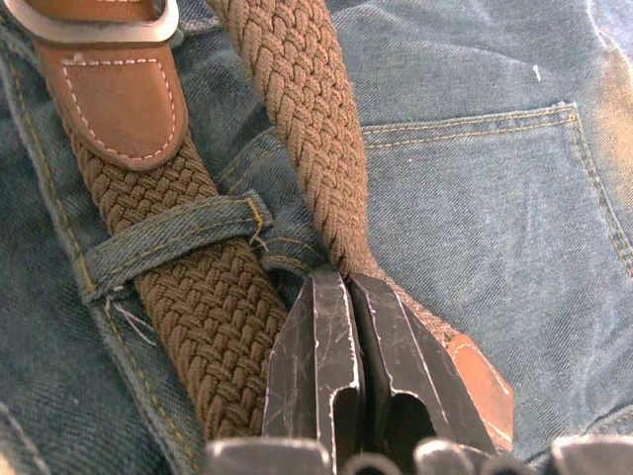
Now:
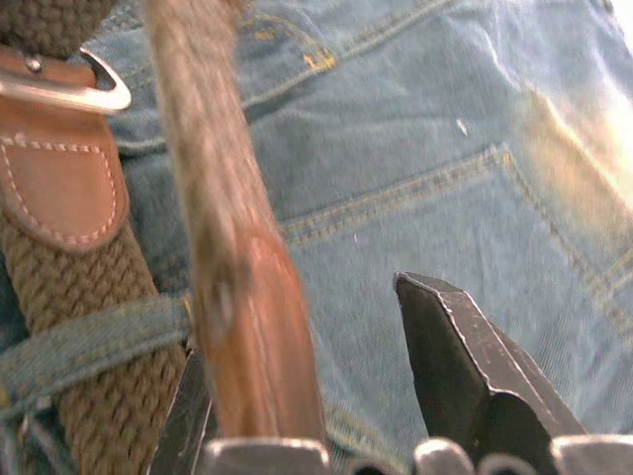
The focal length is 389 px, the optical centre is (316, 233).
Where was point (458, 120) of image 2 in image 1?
[535, 64]
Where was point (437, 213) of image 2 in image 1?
[494, 155]
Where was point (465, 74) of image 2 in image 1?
[553, 16]
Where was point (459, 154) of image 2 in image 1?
[526, 102]
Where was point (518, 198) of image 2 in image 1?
[575, 160]
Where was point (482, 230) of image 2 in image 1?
[533, 183]
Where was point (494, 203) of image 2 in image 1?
[550, 159]
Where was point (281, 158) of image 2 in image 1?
[351, 58]
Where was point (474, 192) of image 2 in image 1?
[534, 143]
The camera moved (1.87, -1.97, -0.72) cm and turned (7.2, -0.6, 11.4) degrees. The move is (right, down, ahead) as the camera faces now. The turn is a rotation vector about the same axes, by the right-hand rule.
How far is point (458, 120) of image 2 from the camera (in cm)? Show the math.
In image 1: (535, 64)
Lens distortion: small
Without the rotation = (535, 64) rotated by (-7.2, 0.6, -11.4) degrees = (498, 81)
Parallax in x = 498 − 458 = 40 px
Pixels from centre = 498 − 316 = 182 px
Depth = (focal length × move right − pixels from centre × move ahead) ÷ parallax = (389 × 1.87 − 182 × (-0.72)) ÷ 40 = (727.43 − (-131.04)) ÷ 40 = 858.47 ÷ 40 = 21.5 cm
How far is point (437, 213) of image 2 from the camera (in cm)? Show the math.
In image 1: (494, 155)
Lens distortion: small
Without the rotation = (494, 155) rotated by (-7.2, 0.6, -11.4) degrees = (481, 171)
Parallax in x = 481 − 437 = 44 px
Pixels from centre = 481 − 316 = 165 px
Depth = (focal length × move right − pixels from centre × move ahead) ÷ parallax = (389 × 1.87 − 165 × (-0.72)) ÷ 44 = (727.43 − (-118.8)) ÷ 44 = 846.23 ÷ 44 = 19.2 cm
